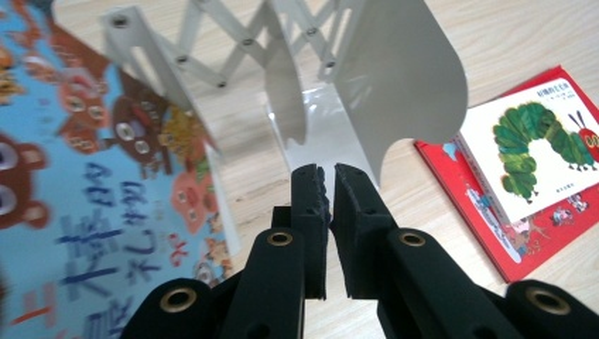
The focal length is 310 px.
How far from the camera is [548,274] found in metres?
0.322

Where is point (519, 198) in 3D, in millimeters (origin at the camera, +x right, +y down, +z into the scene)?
(229, 30, 317)

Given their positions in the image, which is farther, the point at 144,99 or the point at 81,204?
the point at 144,99

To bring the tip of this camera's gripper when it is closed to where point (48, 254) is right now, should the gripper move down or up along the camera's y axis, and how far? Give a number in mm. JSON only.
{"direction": "down", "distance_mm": 28}

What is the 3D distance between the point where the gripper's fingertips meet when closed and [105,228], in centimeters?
12.2

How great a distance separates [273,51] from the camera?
24.1cm

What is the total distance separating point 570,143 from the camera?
348 millimetres

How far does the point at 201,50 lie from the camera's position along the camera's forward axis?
35.7 cm

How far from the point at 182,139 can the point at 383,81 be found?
0.599ft

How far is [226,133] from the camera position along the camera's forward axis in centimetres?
32.9

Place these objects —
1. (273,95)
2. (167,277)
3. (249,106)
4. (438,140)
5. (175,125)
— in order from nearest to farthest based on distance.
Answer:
(167,277) → (438,140) → (175,125) → (273,95) → (249,106)

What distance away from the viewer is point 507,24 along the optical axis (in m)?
0.426

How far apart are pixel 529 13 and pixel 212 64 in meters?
0.450

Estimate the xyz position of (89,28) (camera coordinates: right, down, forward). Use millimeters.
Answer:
(-242, -163, 351)

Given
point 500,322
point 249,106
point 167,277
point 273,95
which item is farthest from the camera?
point 249,106

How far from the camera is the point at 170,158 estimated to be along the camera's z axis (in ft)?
0.794

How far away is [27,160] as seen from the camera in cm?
13.0

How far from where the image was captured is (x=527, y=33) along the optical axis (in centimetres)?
42.6

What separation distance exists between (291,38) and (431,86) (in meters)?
0.129

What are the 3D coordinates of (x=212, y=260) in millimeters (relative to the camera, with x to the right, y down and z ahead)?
(-73, 76, 255)

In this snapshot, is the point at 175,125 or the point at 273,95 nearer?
the point at 175,125

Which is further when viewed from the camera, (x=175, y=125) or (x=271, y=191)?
(x=271, y=191)

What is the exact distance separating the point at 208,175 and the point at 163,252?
0.376 feet

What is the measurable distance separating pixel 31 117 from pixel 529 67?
519 millimetres

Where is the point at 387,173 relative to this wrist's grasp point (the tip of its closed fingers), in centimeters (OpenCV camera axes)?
(8.7, -0.4, 22.3)

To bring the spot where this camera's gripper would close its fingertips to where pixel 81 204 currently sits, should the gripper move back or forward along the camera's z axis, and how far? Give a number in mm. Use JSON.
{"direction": "forward", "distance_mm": 36}

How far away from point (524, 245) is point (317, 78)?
11.36 inches
